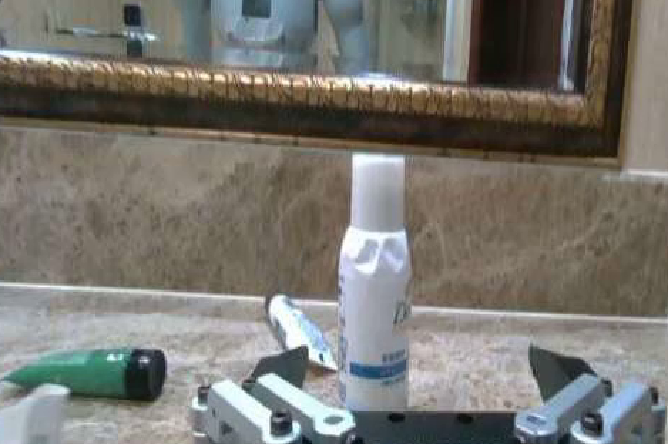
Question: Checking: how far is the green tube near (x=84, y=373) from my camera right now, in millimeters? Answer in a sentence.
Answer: The estimated depth of the green tube near (x=84, y=373) from the camera is 309 millimeters.

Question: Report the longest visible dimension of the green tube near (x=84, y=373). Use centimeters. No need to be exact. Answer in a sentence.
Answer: The longest measurement of the green tube near (x=84, y=373) is around 10 centimeters.

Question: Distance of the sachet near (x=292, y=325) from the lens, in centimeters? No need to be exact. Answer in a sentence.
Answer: From the lens, the sachet near (x=292, y=325) is about 39 centimeters away.

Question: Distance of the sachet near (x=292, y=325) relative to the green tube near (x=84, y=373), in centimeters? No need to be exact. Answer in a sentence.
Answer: From the green tube near (x=84, y=373) to the sachet near (x=292, y=325) it is 15 centimeters.

